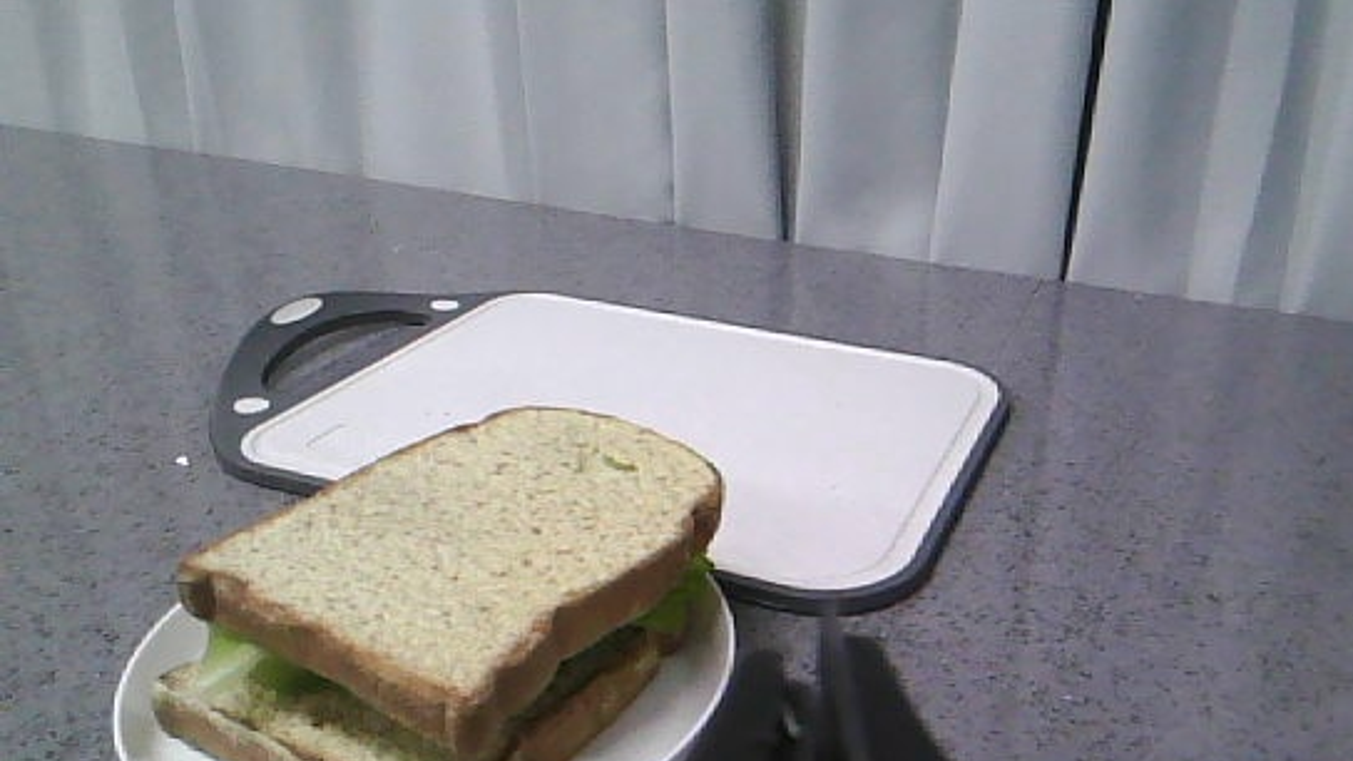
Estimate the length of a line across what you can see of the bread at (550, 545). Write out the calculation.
Physical span ≈ 13.7 cm
Edges: (307, 667), (710, 466)
Span in pixels = sqrt((710 - 307)^2 + (667 - 466)^2) = 450 px
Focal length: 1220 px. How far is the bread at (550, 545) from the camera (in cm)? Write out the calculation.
Depth = focal length * physical span / span in pixels = 1220 * 13.7 / 450 = 37.1 cm
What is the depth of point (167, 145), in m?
1.023
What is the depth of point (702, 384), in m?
0.615
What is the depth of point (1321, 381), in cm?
66.6
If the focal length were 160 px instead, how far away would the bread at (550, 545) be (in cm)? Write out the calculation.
Depth = focal length * physical span / span in pixels = 160 * 13.7 / 450 = 4.9 cm
